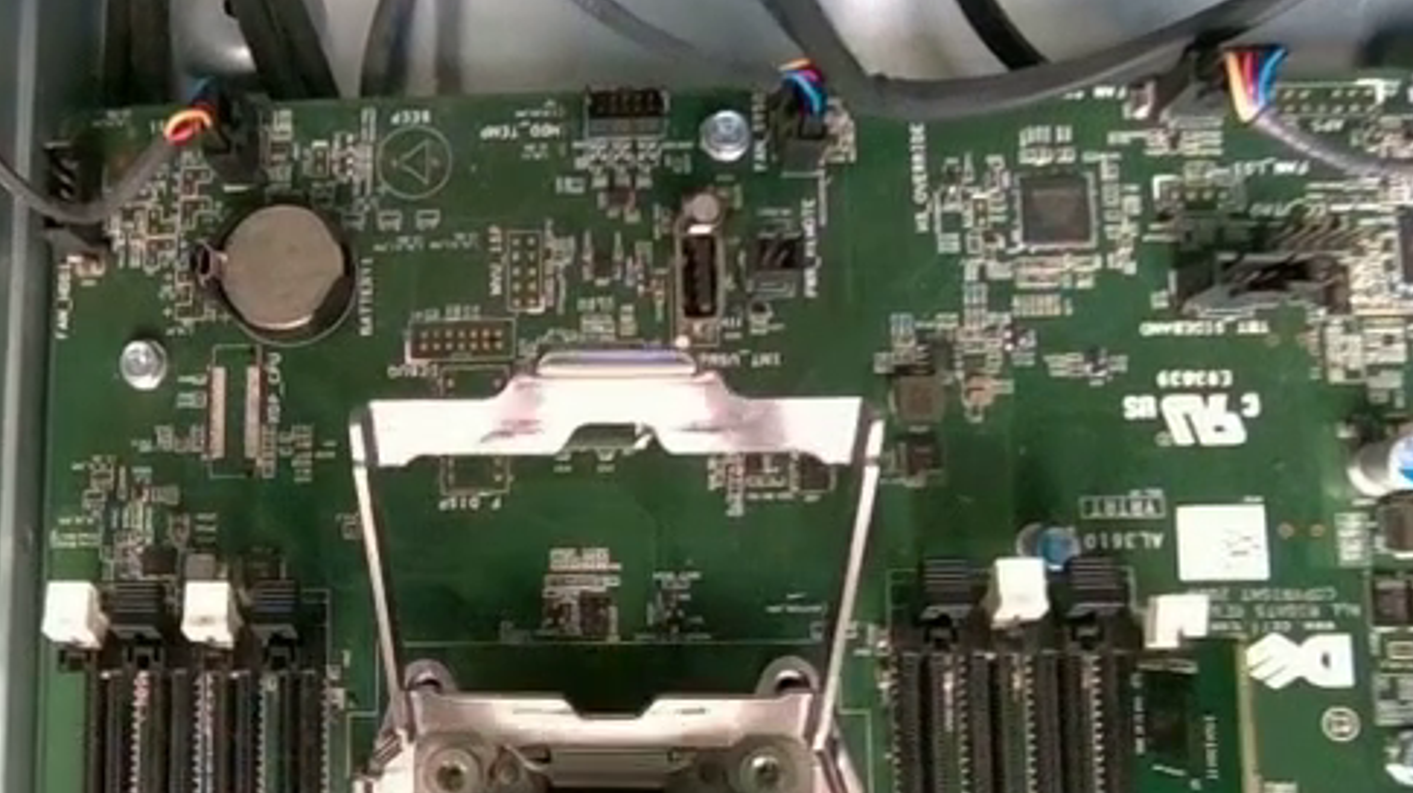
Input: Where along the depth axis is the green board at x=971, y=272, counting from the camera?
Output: 18.1 cm.
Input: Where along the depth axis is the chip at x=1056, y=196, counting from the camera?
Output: 18.1 cm.
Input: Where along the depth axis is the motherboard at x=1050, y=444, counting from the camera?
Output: 17.8 cm.
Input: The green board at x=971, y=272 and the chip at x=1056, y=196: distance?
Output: 1.8 cm.
